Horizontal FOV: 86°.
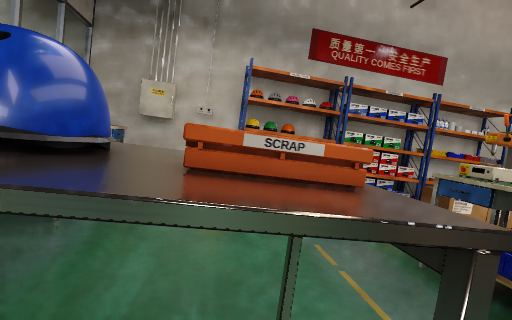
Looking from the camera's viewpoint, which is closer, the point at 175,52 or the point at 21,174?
the point at 21,174

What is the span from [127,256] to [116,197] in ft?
6.17

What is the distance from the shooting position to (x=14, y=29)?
0.33m

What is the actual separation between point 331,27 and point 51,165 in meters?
5.06

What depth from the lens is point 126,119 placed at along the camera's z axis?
4.19 m

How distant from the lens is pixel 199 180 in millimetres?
293

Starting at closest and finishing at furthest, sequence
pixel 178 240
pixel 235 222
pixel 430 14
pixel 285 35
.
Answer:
pixel 235 222
pixel 178 240
pixel 285 35
pixel 430 14

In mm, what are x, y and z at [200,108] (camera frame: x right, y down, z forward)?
(-857, -795, 4274)

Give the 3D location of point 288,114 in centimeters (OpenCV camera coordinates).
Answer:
(54.1, -75.7, 460.5)

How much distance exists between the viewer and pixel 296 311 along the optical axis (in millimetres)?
1466

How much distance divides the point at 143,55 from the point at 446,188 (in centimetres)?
414.8

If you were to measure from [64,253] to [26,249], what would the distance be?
22.8 cm

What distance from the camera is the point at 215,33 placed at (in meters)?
4.29

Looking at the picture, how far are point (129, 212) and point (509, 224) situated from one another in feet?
17.13

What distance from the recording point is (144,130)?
13.946 feet

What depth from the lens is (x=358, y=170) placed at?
15.26 inches

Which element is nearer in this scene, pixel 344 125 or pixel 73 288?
pixel 73 288

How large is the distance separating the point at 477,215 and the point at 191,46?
15.532ft

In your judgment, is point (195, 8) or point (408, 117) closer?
point (195, 8)

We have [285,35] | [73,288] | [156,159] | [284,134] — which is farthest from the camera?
[285,35]

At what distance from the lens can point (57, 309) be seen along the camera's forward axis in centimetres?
123.5

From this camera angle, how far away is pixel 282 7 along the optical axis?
14.502 ft

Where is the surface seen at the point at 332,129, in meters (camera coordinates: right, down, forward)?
(1.223, -0.488, 4.423)
